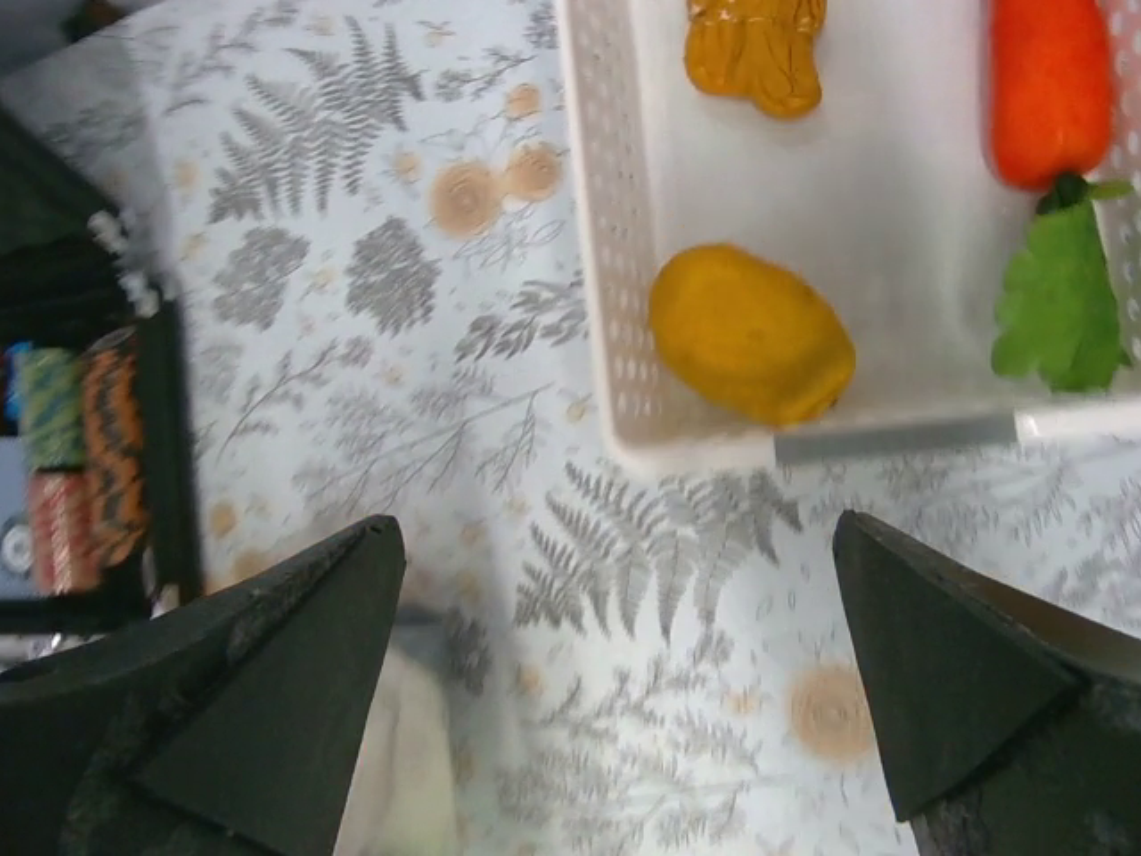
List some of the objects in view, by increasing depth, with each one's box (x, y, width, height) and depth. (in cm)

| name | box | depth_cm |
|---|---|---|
| red carrot | [986, 0, 130, 193] | 28.2 |
| yellow mango | [649, 244, 207, 184] | 30.3 |
| ginger root | [685, 0, 142, 119] | 33.1 |
| patterned cylinder | [84, 328, 66, 241] | 42.8 |
| patterned cylinder | [29, 473, 71, 123] | 43.9 |
| patterned cylinder | [18, 348, 68, 123] | 44.1 |

